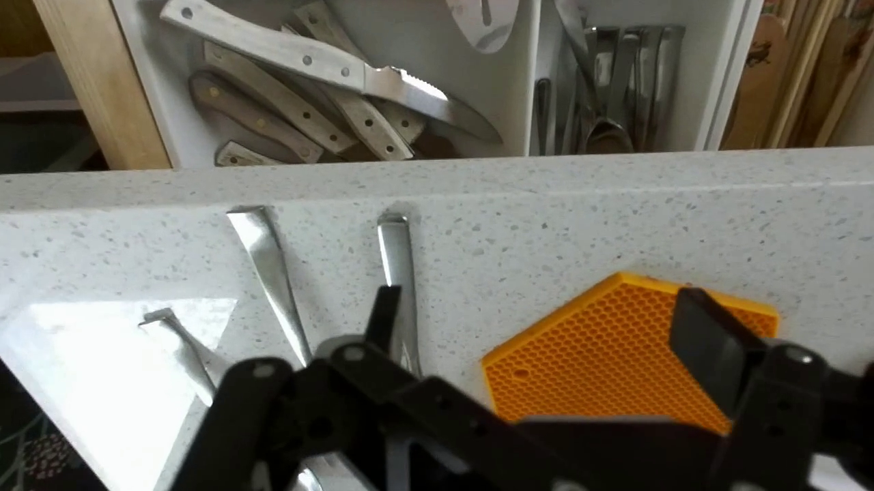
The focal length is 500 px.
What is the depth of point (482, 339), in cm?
29.0
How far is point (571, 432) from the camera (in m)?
0.092
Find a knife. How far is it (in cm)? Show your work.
Position in the image: (308, 56)
Endpoints: (328, 83), (340, 50)
Size in the image = sqrt((340 - 328)**2 + (83 - 50)**2) = 35 px
True size ~ 2.2 cm
Depth = focal length * true size / size in the image = 500 * 2.2 / 35 = 31.4 cm
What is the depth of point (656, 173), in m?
0.246
